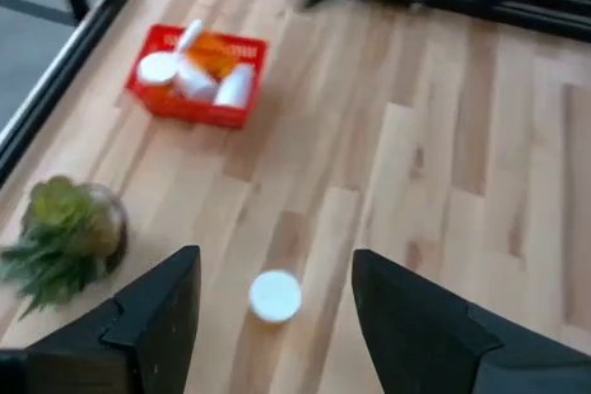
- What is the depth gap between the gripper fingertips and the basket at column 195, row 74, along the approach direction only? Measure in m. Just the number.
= 0.414
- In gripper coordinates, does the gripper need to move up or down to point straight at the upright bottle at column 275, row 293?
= down
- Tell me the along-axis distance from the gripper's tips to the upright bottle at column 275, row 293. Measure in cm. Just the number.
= 21.8
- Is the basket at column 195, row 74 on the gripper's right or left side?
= left
